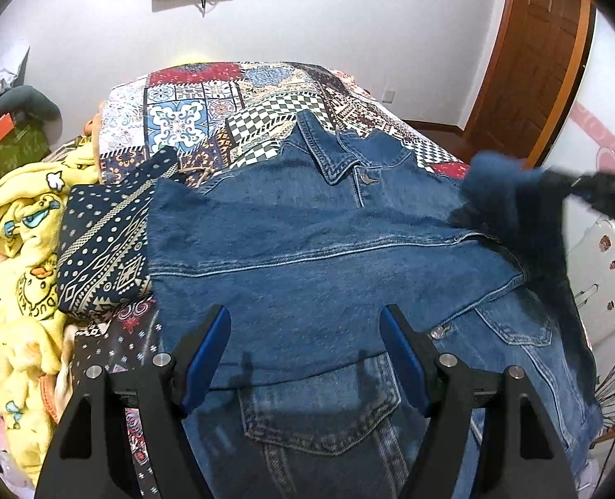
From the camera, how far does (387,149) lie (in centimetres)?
35.3

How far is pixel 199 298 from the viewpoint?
0.20 metres

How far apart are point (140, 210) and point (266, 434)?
30.2 centimetres

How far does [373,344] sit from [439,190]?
26.8 centimetres

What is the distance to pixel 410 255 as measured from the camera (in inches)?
9.68

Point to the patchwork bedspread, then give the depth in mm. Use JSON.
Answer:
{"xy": [205, 113], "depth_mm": 457}

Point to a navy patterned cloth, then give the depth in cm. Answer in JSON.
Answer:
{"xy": [101, 246], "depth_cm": 24.6}

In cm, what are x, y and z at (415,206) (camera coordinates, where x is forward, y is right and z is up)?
(30.5, 14.0, 5.5)

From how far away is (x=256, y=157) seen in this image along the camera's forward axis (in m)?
0.34

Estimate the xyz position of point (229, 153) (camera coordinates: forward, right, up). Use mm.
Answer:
(391, -130, 161)

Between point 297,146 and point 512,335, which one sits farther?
point 297,146

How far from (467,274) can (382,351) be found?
0.477 ft

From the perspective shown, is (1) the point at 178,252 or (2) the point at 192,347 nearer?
(2) the point at 192,347

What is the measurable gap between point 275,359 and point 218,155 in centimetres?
35.9

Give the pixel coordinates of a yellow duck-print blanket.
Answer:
(27,266)

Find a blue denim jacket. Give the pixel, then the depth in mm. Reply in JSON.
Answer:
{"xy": [305, 258], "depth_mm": 233}

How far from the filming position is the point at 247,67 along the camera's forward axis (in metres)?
0.54

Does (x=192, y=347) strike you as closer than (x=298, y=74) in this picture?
Yes

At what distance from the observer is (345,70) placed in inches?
50.22

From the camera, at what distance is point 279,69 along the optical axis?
0.54 m

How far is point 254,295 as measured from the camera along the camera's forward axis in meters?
0.20
